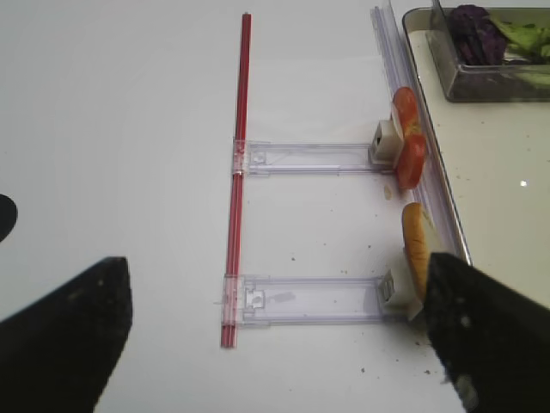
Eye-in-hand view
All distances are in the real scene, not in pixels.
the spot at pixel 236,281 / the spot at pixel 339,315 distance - 0.085m
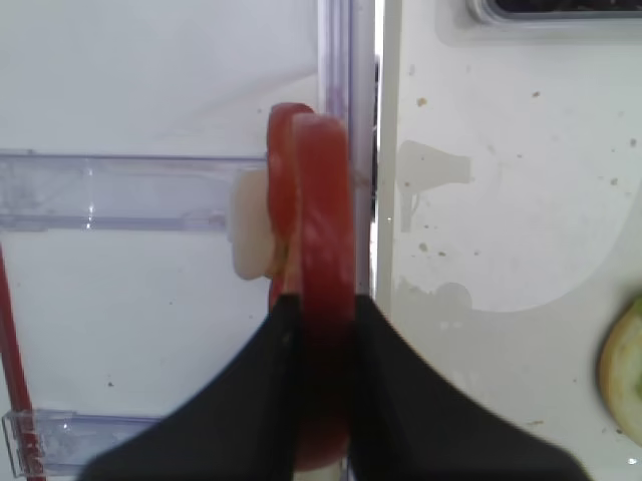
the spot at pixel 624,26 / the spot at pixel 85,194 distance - 0.237m
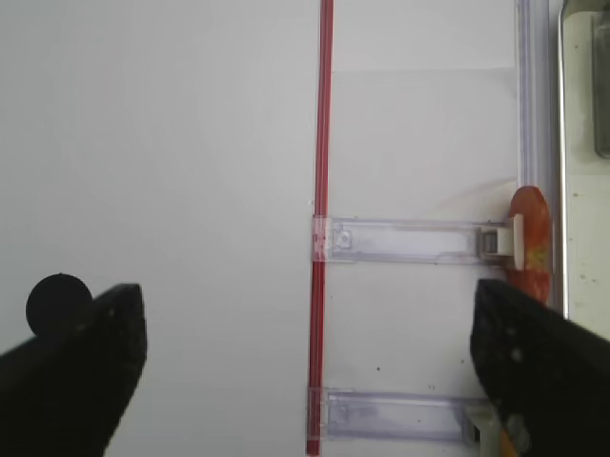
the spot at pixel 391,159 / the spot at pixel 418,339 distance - 0.148m
